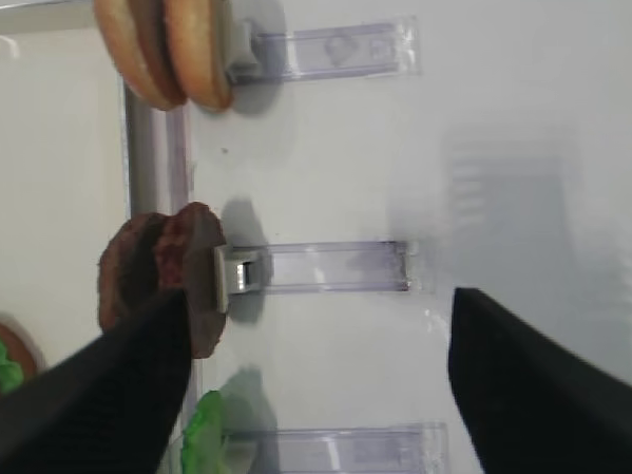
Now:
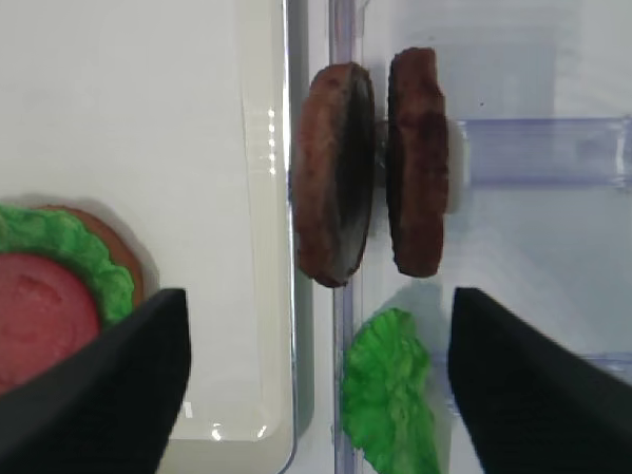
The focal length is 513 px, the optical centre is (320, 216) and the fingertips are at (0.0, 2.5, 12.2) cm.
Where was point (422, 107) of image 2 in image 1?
[167, 242]
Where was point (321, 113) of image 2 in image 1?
[113, 247]
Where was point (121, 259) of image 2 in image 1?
[17, 356]
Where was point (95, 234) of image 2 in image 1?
out of view
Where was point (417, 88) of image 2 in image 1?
[169, 230]
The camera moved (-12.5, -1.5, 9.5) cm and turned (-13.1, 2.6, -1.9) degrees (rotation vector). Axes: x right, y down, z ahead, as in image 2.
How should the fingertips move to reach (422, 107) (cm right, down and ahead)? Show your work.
In image 1: (167, 242)
Lens distortion: small
With the camera's turn undone = (167, 242) rotated by (13.1, -2.6, 1.9) degrees = (140, 118)
Shift in x = 140 − 422 = -282 px
Pixels from centre = 140 − 320 = -180 px
Depth = (focal length × move right − pixels from centre × move ahead) ÷ shift = (513 × (-12.5) − (-180) × 9.5) ÷ (-282) = (-6412.5 − (-1710)) ÷ (-282) = -4702.5 ÷ (-282) = 16.7 cm
Right of the camera = (x − centre x) × depth ÷ focal length = (422 − 320) × 16.7 ÷ 513 = 3.3 cm
Down from the camera = (y − centre y) × depth ÷ focal length = (107 − 216) × 16.7 ÷ 513 = -3.5 cm
Offset = (right, down, depth) − fingertips = (3.3, -3.5, 16.7) − (0.0, 2.5, 12.2) = (3.3, -6.0, 4.5) cm
Between the fingers? no
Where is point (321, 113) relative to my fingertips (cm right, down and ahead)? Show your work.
In image 1: (113, 247)
Lens distortion: small
With the camera's turn undone = (113, 247) rotated by (13.1, -2.6, 1.9) degrees = (83, 121)
Shift in x = 83 − 321 = -238 px
Pixels from centre = 83 − 320 = -237 px
Depth = (focal length × move right − pixels from centre × move ahead) ÷ shift = (513 × (-12.5) − (-237) × 9.5) ÷ (-238) = (-6412.5 − (-2251.5)) ÷ (-238) = -4161 ÷ (-238) = 17.5 cm
Right of the camera = (x − centre x) × depth ÷ focal length = (321 − 320) × 17.5 ÷ 513 = 0.0 cm
Down from the camera = (y − centre y) × depth ÷ focal length = (113 − 216) × 17.5 ÷ 513 = -3.5 cm
Offset = (right, down, depth) − fingertips = (0.0, -3.5, 17.5) − (0.0, 2.5, 12.2) = (0.0, -6.0, 5.3) cm
Between the fingers? no
